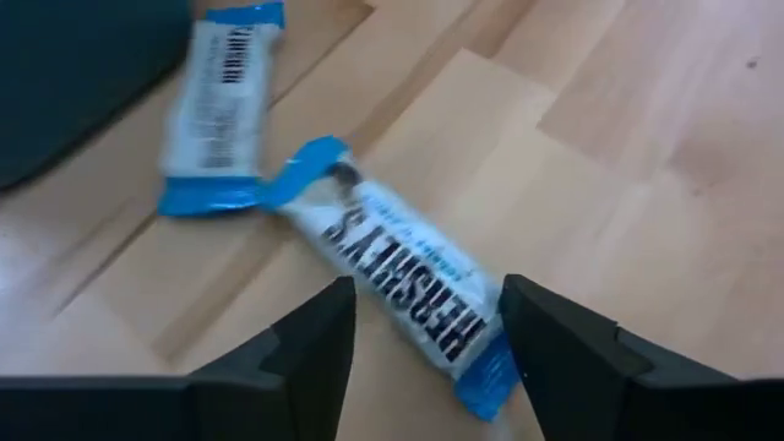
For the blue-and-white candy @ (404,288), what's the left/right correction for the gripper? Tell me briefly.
0.008 metres left.
